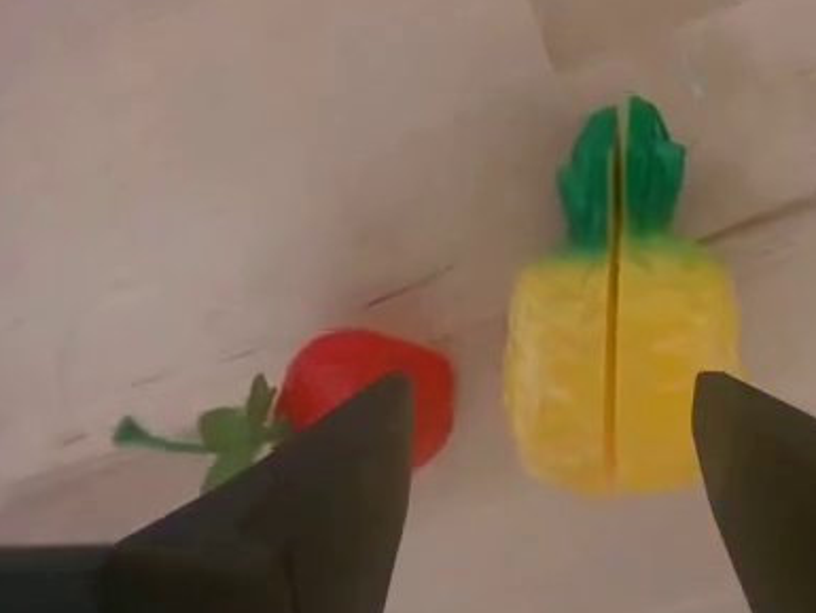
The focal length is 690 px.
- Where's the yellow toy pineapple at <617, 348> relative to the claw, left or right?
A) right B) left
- A)
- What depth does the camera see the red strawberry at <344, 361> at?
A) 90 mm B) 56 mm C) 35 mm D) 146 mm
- D)
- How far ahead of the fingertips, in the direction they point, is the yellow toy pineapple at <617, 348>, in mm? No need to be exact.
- 18 mm
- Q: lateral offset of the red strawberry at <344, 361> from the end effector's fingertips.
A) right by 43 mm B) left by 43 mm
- B)
